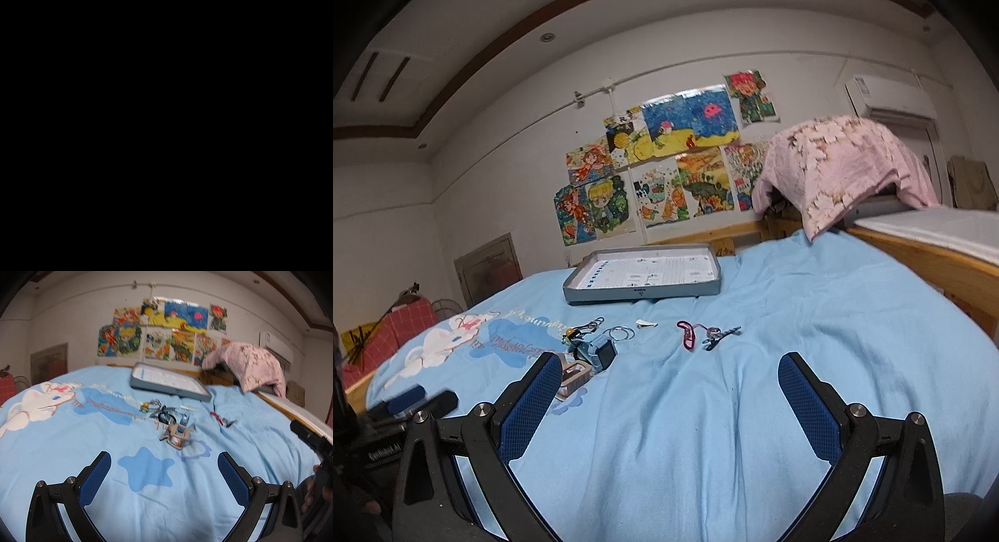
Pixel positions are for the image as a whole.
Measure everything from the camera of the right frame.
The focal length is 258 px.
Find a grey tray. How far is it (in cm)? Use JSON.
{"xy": [643, 292], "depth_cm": 52.8}
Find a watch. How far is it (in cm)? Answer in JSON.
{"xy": [600, 354], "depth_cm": 33.7}
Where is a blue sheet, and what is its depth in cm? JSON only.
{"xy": [749, 417], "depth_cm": 18.9}
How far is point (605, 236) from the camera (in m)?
1.503
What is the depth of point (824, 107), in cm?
104.6
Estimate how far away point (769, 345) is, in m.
0.279
